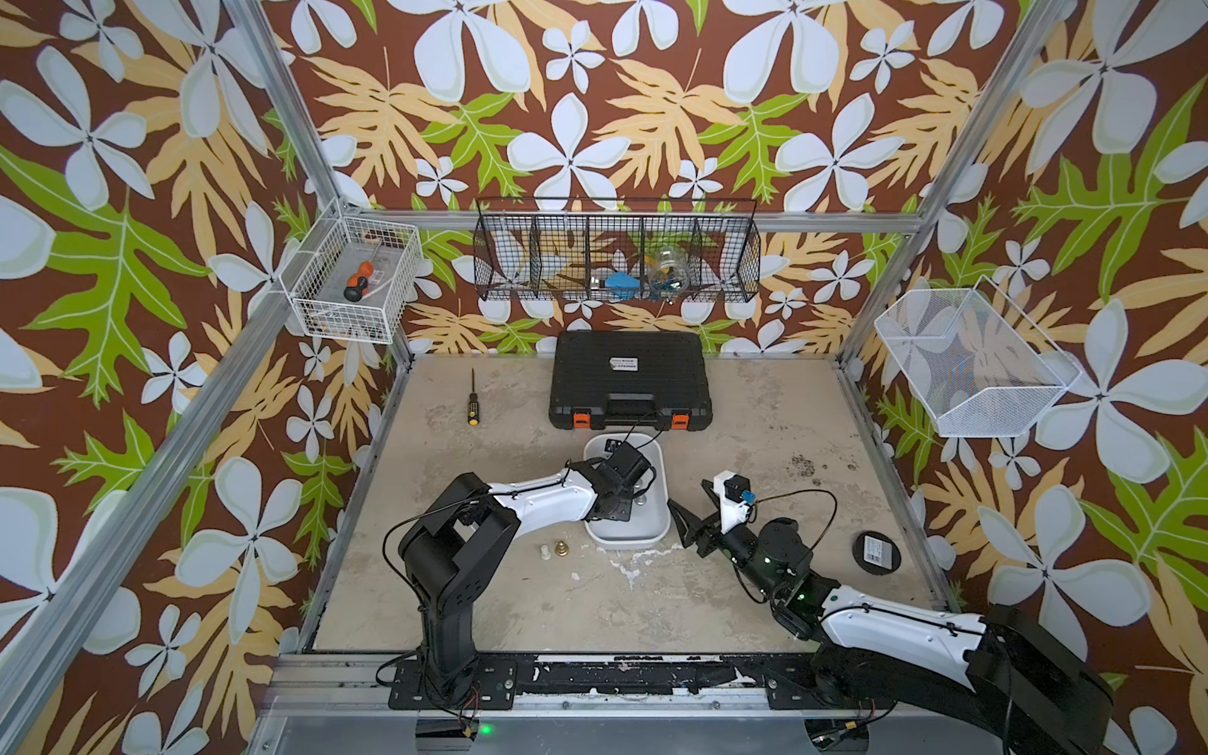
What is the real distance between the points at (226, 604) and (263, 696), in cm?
20.2
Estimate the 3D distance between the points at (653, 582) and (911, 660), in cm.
42.7
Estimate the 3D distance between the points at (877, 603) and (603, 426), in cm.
64.0
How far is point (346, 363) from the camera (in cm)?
99.9
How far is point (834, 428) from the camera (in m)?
1.101
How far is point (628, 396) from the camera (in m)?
1.053
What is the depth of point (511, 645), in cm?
80.0
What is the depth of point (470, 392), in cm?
114.4
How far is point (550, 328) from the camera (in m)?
1.203
